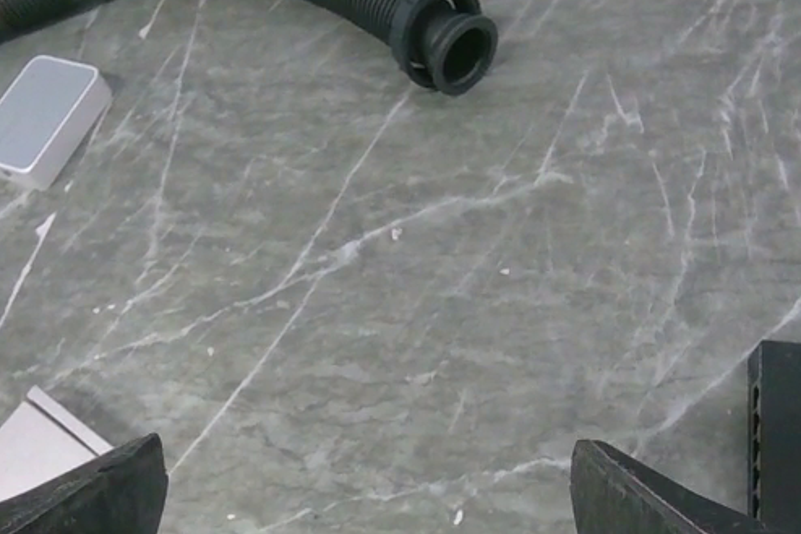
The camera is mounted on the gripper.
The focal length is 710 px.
How far is the black hose seen at 427,20 beyond where the jaws currently end, along the gripper axis? Answer in a sentence.
The black hose seen at 427,20 is 395 millimetres ahead.
How far do I need to slide sideways to line up with the black hose seen at 427,20? Answer in a sentence.
It comes to 25 millimetres right.
